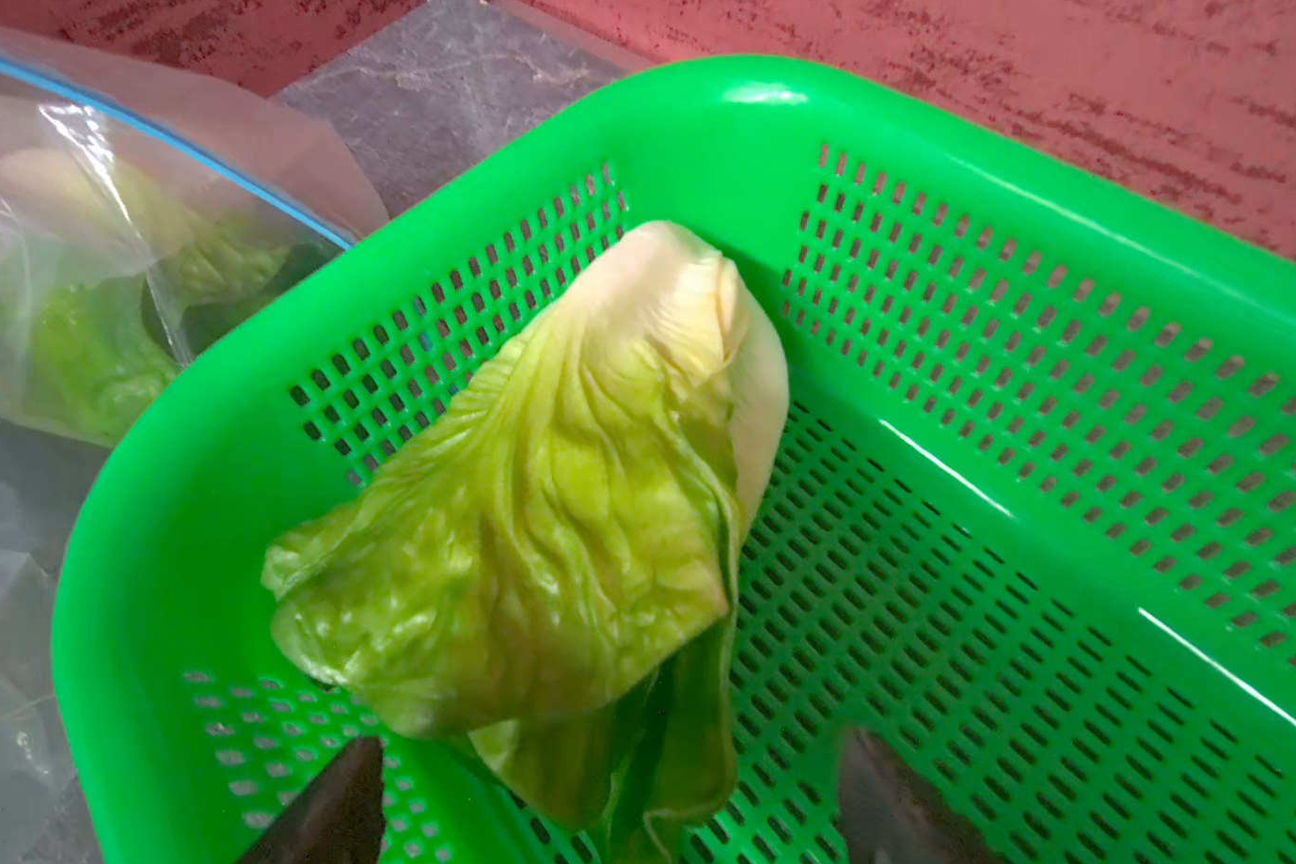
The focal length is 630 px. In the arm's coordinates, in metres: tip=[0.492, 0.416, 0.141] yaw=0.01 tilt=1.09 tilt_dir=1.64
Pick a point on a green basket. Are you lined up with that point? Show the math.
Green basket: pixel (1130, 553)
Going straight down, the gripper lands at: (629, 814)
Error right in the picture ≈ 0.155 m
Error up in the picture ≈ 0.070 m
Picture right, in the arm's axes = (cos(yaw), sin(yaw)) = (cos(0.01), sin(0.01)) = (1.000, 0.010)
Picture up, in the arm's axes = (-sin(yaw), cos(yaw)) = (-0.010, 1.000)
Move = error right × picture right + error up × picture up = 0.155 × (1.000, 0.010) + 0.070 × (-0.010, 1.000) = (0.154, 0.072) m
Goal = tip + move = (0.492, 0.416) + (0.154, 0.072) = (0.646, 0.488) m
Length of the move = √(0.154² + 0.072²) = 0.170 m
Lined up (within 0.02 m)? 0.170 ≥ 0.02, so no
